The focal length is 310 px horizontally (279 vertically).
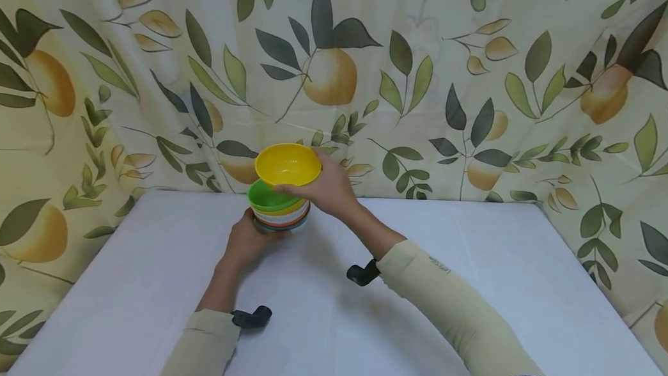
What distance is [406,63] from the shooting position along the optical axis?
20.45 inches

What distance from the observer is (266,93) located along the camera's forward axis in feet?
1.800

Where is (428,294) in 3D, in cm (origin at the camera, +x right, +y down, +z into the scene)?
(12.0, 15.0, 38.9)

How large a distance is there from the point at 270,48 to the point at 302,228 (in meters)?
0.375

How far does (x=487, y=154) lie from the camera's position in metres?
0.681

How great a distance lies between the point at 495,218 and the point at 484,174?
12.4cm

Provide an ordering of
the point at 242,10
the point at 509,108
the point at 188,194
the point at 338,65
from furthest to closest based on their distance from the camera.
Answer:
the point at 188,194 → the point at 509,108 → the point at 338,65 → the point at 242,10

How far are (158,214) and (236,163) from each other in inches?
8.14

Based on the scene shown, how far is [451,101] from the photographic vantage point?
57.7 centimetres

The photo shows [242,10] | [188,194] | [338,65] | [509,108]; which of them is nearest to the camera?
[242,10]

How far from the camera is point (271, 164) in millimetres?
536

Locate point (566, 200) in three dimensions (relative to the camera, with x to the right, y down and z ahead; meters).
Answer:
(0.525, 0.033, 0.673)

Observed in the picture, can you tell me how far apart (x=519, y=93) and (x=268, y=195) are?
1.759ft

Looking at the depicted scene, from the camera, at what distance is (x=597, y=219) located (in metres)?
0.600

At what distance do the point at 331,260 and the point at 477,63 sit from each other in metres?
0.487

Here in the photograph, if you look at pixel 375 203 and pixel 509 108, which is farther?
pixel 375 203

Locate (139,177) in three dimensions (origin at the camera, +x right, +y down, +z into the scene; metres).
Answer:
(-0.451, -0.028, 0.727)

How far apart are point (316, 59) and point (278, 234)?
1.226 ft

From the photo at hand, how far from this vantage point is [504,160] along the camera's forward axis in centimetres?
68.3

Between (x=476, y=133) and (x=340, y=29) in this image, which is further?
(x=476, y=133)

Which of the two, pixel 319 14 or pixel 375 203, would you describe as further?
pixel 375 203

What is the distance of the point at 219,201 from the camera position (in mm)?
760

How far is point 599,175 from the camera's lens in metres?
0.580
